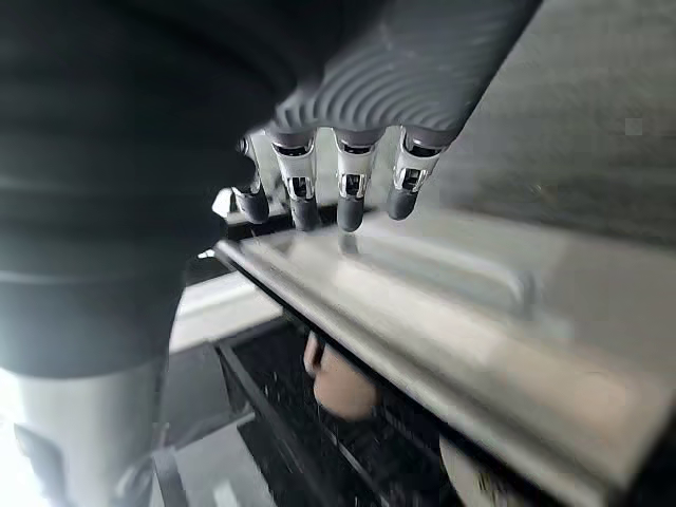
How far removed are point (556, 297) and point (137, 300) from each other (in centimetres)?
23.2

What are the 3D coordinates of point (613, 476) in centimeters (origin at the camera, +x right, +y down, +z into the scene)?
(9.7, 6.8, 10.8)

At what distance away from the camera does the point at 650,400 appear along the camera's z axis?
0.129 meters

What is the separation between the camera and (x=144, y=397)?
0.230ft

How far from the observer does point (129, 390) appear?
0.221 ft

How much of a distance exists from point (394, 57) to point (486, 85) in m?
0.026

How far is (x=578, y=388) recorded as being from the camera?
15.2cm

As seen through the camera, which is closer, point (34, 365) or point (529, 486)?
point (34, 365)

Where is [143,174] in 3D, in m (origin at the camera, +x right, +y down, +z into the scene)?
(-0.027, -0.015, 0.050)

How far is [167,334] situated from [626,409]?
17.4 centimetres

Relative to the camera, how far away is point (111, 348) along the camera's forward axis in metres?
0.062

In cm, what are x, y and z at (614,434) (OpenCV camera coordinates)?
(11.1, 6.2, 12.5)

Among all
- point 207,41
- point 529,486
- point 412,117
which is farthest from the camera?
point 529,486

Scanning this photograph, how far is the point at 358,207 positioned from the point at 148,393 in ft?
0.433

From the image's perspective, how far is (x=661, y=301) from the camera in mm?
169

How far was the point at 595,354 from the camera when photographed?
168mm

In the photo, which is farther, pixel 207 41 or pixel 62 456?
pixel 62 456

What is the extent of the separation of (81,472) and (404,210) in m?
0.153

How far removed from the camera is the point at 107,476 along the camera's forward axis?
2.98 inches

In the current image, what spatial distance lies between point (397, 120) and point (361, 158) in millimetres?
56

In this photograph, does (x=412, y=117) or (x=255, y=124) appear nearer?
(x=255, y=124)

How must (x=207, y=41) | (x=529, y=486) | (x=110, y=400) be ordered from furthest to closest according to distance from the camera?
(x=529, y=486) → (x=110, y=400) → (x=207, y=41)

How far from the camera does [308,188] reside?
16.3 cm
